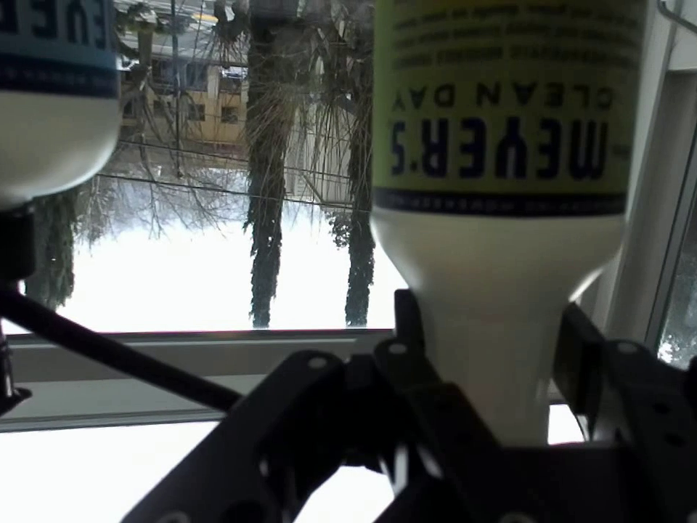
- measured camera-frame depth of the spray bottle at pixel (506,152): 0.112 meters.
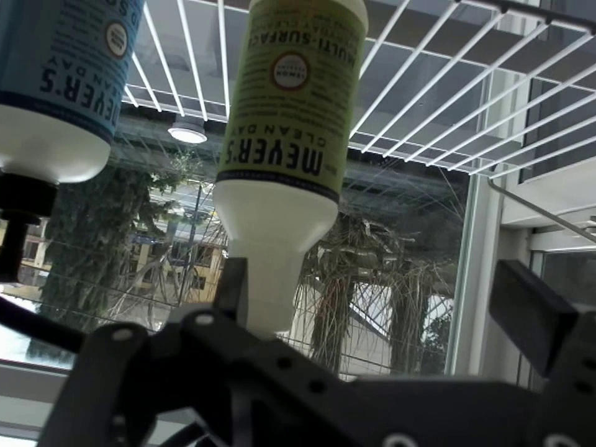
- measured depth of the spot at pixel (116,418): 0.082 meters.
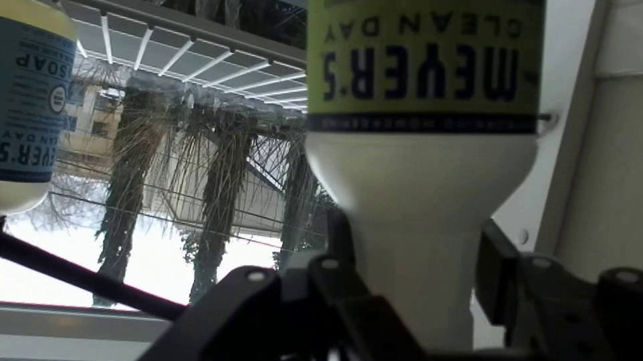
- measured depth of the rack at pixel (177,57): 0.359 meters.
